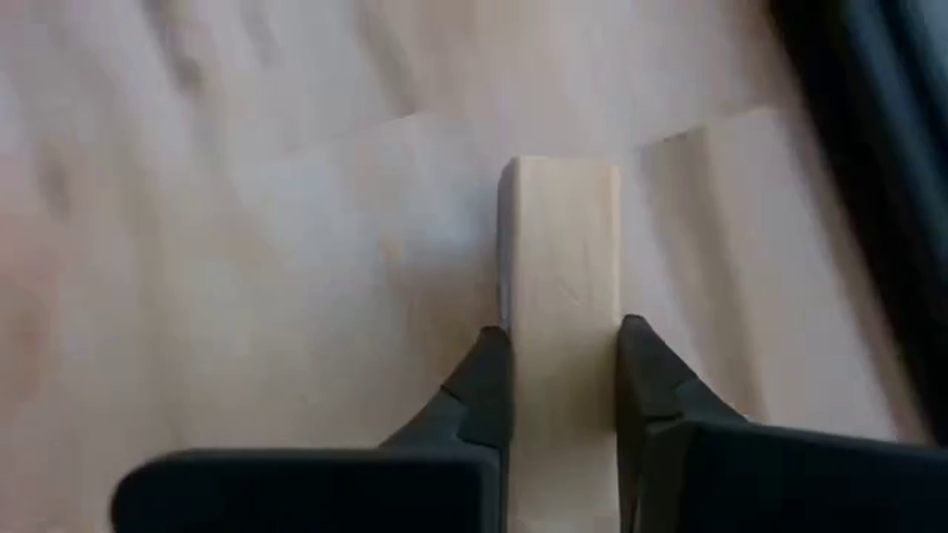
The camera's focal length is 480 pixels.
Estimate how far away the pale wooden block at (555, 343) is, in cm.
9.6
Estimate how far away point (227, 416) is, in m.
0.111
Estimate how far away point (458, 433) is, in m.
0.063
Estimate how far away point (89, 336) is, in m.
0.110
